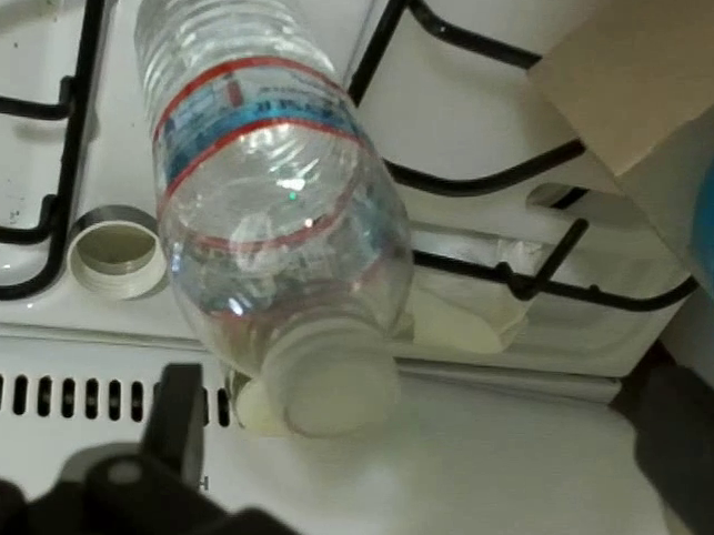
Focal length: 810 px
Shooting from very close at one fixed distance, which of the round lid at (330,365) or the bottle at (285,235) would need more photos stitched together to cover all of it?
the bottle
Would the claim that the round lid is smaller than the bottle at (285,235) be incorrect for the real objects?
no
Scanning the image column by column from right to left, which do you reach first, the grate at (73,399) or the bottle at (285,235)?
the bottle
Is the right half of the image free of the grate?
yes
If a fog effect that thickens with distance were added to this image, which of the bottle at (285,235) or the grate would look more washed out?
the grate
